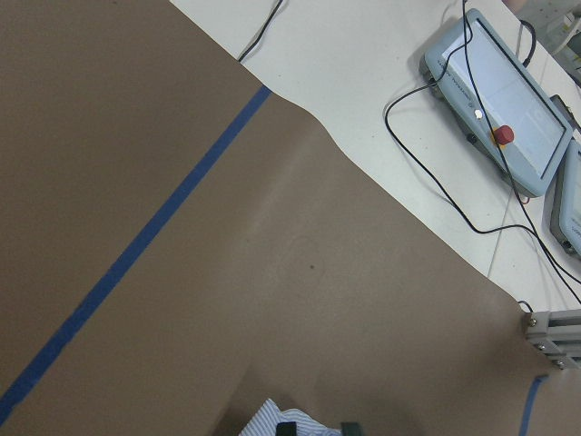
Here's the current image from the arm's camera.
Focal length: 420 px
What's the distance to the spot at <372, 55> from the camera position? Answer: From where the picture was taken, the spot at <372, 55> is about 63.0 cm away.
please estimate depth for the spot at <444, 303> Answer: The spot at <444, 303> sits 40.8 cm from the camera.
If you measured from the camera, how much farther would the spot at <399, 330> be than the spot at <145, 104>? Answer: How much farther the spot at <399, 330> is than the spot at <145, 104> from the camera: 5.4 cm.
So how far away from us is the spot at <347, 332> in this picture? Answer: From where the picture was taken, the spot at <347, 332> is about 34.9 cm away.
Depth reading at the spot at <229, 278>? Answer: The image puts the spot at <229, 278> at a depth of 31.4 cm.
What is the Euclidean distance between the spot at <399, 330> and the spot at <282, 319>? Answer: The distance of the spot at <399, 330> from the spot at <282, 319> is about 11.6 cm.
